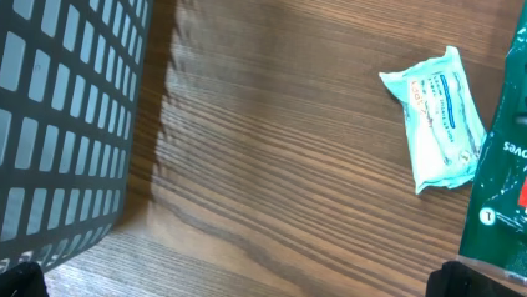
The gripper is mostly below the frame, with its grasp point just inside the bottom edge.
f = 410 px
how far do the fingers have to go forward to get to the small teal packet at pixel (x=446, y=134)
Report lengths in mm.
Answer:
253 mm
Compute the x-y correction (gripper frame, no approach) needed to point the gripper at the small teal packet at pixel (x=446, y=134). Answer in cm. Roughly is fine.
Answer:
Right 18 cm, down 8 cm
